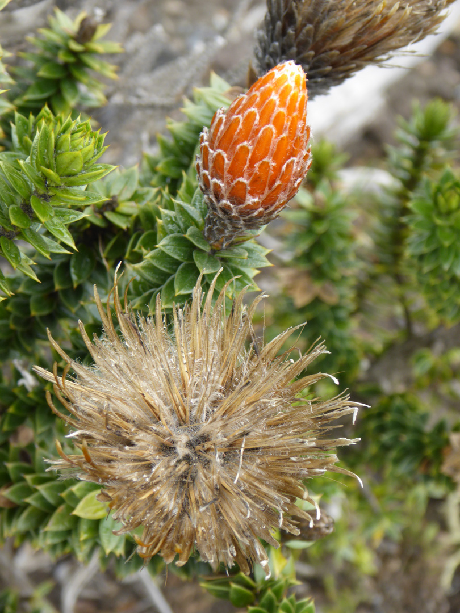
1. Give me the depth of the withered flower at (197,430). Use inches.
4.2 in or so.
2. Which is closest to the camera between the surface at (80,258) and the surface at (275,443)?
The closer one is the surface at (275,443).
3. Say how far the surface at (275,443) is from the withered flower at (197,430). Use inches.
Just about 0.5 in.
4. What's the depth of the surface at (203,239) in this frame (inches)?
Somewhere near 4.7 in.
5. So how far away from us is the surface at (214,513) in this picture (inches)?
4.1 in from the camera.
6. Estimate the real-world distance between the surface at (214,513) and the surface at (203,239). Use inches.
I'd say 1.9 in.
